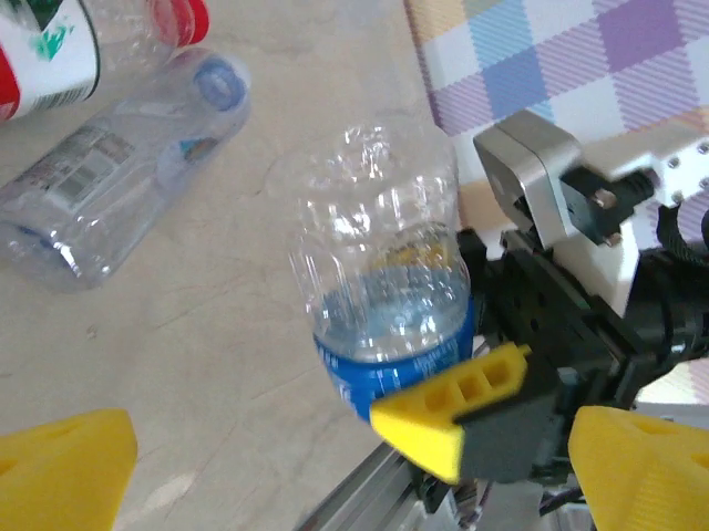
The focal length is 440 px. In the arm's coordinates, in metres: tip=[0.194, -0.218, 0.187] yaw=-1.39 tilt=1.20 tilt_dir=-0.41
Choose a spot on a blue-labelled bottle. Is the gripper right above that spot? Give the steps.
Blue-labelled bottle: pixel (382, 277)
Where the gripper would land: (21, 449)
Error right in the image ≈ 0.046 m
Error up in the image ≈ 0.057 m
Image right, in the arm's axes = (cos(yaw), sin(yaw)) = (cos(-1.39), sin(-1.39)) = (0.180, -0.984)
Image up, in the arm's axes = (-sin(yaw), cos(yaw)) = (0.984, 0.180)
Move = error right × image right + error up × image up = 0.046 × (0.180, -0.984) + 0.057 × (0.984, 0.180) = (0.064, -0.035) m
New position = tip + move = (0.194, -0.218) + (0.064, -0.035) = (0.258, -0.253) m
Length of the move = √(0.064² + (-0.035)²) = 0.073 m
Lined up (within 0.02 m)? 0.073 ≥ 0.02, so no
